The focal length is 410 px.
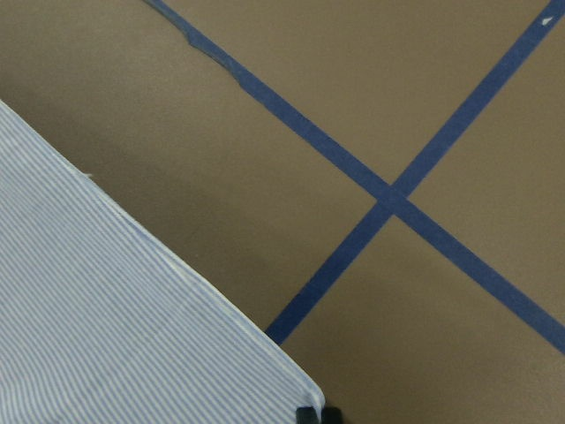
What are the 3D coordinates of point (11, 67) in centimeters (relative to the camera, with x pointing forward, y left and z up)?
(23.9, 16.1, 8.4)

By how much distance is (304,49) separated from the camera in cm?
22.5

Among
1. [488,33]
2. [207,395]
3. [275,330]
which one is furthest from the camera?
[488,33]

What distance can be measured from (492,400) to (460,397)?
14 mm

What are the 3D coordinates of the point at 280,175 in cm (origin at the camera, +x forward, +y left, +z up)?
(21.2, 0.2, 1.8)

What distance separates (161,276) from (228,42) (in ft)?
0.438

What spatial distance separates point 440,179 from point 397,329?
0.252ft

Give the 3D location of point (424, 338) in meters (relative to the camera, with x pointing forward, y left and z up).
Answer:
(0.191, -0.066, -0.060)

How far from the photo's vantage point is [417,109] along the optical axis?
0.698 feet

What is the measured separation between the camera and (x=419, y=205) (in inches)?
8.00

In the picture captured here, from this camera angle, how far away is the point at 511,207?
0.654 feet

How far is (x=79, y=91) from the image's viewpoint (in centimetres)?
23.2

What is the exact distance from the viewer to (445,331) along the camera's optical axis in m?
0.191

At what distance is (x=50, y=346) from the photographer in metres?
0.191

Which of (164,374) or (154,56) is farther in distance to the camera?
(154,56)

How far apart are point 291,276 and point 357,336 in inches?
1.66

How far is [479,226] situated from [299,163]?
0.094m

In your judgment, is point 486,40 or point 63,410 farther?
point 486,40

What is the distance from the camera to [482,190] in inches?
7.96

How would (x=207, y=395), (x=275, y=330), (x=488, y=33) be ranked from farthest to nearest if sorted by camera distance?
(x=488, y=33), (x=275, y=330), (x=207, y=395)

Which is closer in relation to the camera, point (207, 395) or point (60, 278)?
point (207, 395)

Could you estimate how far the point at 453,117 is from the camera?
210mm

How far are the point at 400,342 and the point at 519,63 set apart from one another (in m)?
0.156
